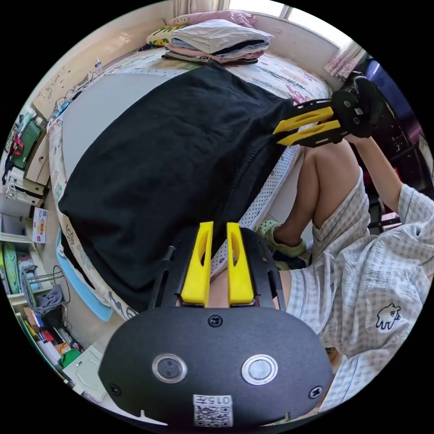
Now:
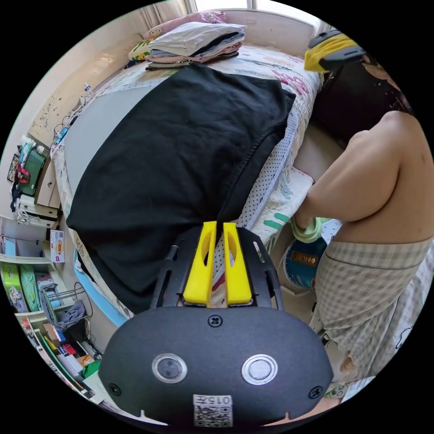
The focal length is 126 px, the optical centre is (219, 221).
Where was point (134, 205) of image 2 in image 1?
[136, 200]
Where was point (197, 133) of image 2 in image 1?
[207, 137]
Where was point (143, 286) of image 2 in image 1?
[141, 283]
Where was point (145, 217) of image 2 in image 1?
[147, 213]
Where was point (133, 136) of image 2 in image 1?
[140, 126]
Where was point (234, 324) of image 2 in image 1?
on the gripper
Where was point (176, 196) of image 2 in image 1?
[181, 197]
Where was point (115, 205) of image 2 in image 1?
[115, 196]
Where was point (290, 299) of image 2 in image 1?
hidden
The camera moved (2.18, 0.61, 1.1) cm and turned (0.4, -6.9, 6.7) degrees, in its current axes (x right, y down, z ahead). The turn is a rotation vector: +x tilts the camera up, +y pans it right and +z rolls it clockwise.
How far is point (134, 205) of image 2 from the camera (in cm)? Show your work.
Match in image 1: (136, 200)
Lens distortion: too large to triangulate
Depth: about 15.9 cm
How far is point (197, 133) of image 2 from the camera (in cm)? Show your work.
Match in image 1: (207, 137)
Lens distortion: too large to triangulate
Depth: about 16.5 cm
